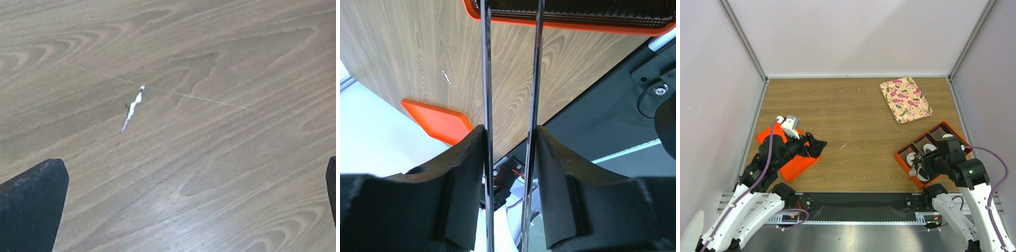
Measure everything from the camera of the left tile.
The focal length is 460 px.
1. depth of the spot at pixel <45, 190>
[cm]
approx. 13.4 cm
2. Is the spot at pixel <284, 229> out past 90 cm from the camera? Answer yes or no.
no
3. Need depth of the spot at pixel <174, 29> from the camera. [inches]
approx. 17.5 in
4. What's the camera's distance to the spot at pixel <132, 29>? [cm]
approx. 42.8 cm
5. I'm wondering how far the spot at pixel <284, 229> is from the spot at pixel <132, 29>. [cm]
approx. 23.2 cm
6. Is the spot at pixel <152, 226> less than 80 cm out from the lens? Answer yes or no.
yes
